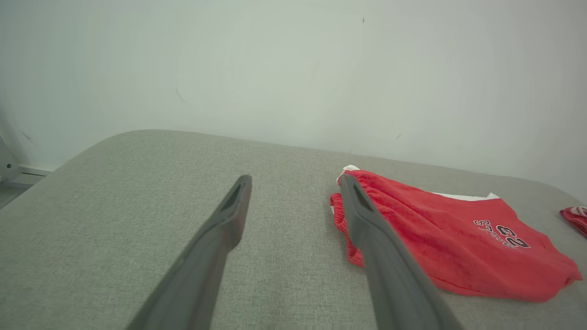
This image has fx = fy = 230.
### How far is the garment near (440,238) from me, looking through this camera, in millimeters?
The garment near (440,238) lies at roughly 209 mm from the camera.

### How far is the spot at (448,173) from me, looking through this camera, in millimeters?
The spot at (448,173) lies at roughly 444 mm from the camera.

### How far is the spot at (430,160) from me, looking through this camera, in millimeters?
The spot at (430,160) lies at roughly 631 mm from the camera.

